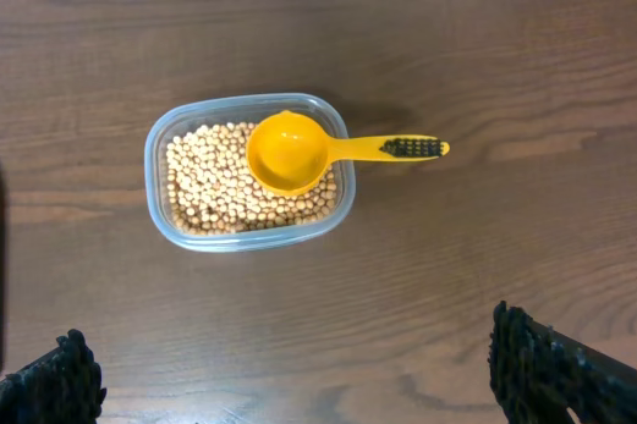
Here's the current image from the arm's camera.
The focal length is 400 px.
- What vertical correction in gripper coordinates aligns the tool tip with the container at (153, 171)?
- down: 23 mm
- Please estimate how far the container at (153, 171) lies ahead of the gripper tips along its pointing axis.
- roughly 220 mm
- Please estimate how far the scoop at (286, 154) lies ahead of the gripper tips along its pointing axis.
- roughly 242 mm
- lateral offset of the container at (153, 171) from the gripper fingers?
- left: 99 mm
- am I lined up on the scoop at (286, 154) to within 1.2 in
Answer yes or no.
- yes
